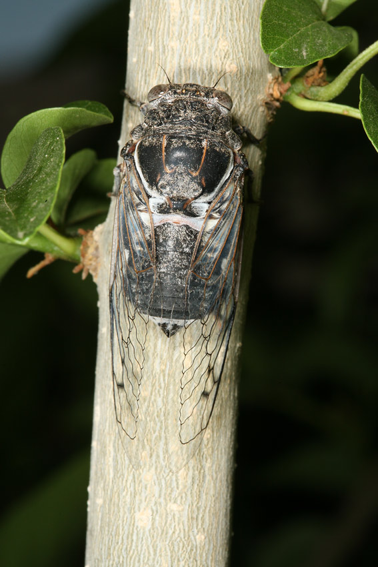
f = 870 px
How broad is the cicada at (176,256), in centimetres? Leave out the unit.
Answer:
1.5
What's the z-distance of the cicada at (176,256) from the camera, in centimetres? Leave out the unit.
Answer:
10.4
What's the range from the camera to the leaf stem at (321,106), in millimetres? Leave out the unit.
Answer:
98
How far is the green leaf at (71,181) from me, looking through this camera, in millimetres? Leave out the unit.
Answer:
113
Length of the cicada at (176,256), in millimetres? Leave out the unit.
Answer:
46
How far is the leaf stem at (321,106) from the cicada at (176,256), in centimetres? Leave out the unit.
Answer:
2.4
